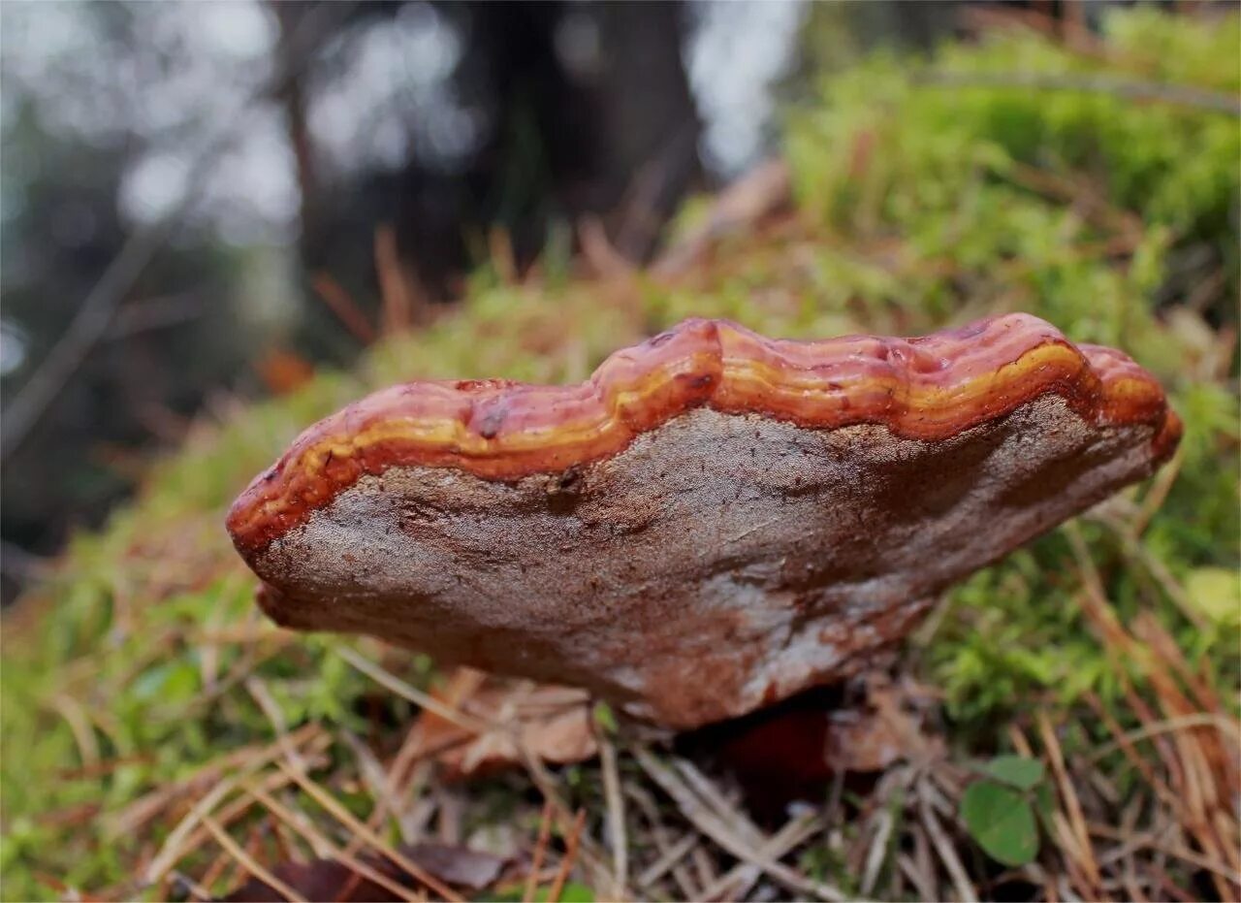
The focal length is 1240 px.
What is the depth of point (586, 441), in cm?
11.0
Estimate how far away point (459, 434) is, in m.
0.111
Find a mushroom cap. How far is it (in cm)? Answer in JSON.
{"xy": [698, 500], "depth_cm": 12.1}
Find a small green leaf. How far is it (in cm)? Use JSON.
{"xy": [1001, 822], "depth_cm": 15.7}
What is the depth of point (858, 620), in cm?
15.7
